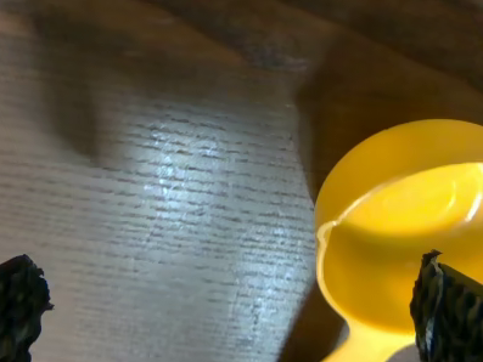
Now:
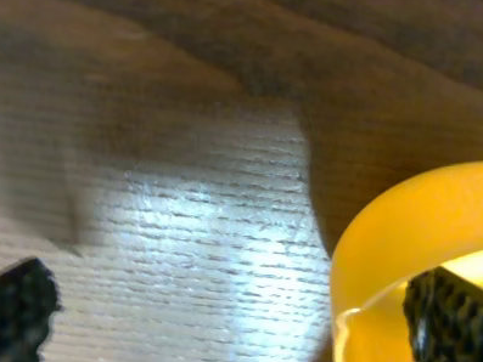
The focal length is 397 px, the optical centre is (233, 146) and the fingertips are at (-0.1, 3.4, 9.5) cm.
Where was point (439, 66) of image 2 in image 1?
[399, 48]
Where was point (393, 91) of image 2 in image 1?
[364, 68]
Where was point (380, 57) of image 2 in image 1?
[354, 41]
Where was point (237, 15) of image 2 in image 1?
[244, 6]
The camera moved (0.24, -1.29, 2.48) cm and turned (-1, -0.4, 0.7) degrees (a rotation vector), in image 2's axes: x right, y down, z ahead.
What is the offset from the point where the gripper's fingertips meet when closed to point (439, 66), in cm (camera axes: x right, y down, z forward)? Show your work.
Match in image 1: (399, 48)
Lens distortion: small
With the camera's turn undone = (399, 48) rotated by (1, 0.4, -0.7) degrees = (402, 38)
Shift in x = 402 − 439 = -37 px
Pixels from centre = 402 − 233 = 169 px
Depth = (focal length × move right − pixels from centre × move ahead) / shift = (397 × 0.24 − 169 × 2.48) / (-37) = (95.28 − 419.12) / (-37) = -323.84 / (-37) = 8.8 cm
Right of the camera = (x − centre x) × depth / focal length = (439 − 233) × 8.8 / 397 = 4.6 cm
Down from the camera = (y − centre y) × depth / focal length = (66 − 146) × 8.8 / 397 = -1.8 cm
Offset = (right, down, depth) − fingertips = (4.6, -1.8, 8.8) − (-0.1, 3.4, 9.5) = (4.7, -5.2, -0.7) cm
Between the fingers? no
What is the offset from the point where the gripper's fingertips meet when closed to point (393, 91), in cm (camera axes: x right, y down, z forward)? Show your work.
Match in image 1: (364, 68)
Lens distortion: small
With the camera's turn undone = (364, 68) rotated by (1, 0.4, -0.7) degrees = (367, 59)
Shift in y = 59 − 91 = -32 px
Pixels from centre = 59 − 146 = -87 px
Depth = (focal length × move down − pixels from centre × move ahead) / shift = (397 × (-1.29) − (-87) × 2.48) / (-32) = (-512.13 − (-215.76)) / (-32) = -296.37 / (-32) = 9.3 cm
Right of the camera = (x − centre x) × depth / focal length = (393 − 233) × 9.3 / 397 = 3.7 cm
Down from the camera = (y − centre y) × depth / focal length = (91 − 146) × 9.3 / 397 = -1.3 cm
Offset = (right, down, depth) − fingertips = (3.7, -1.3, 9.3) − (-0.1, 3.4, 9.5) = (3.8, -4.7, -0.2) cm
Between the fingers? no
